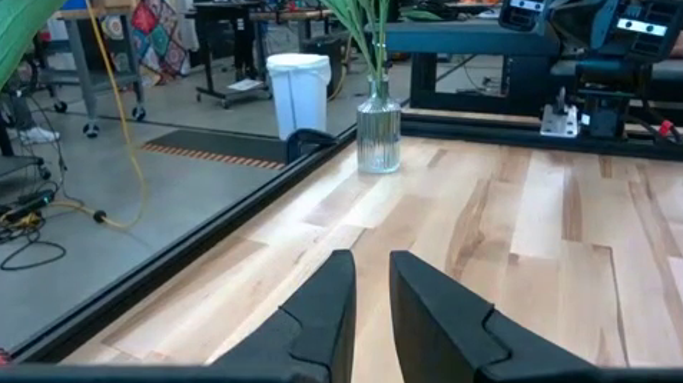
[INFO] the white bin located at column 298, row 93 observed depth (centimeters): 324.7
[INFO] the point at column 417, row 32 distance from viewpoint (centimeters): 106.3
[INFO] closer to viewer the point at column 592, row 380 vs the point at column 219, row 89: point at column 592, row 380
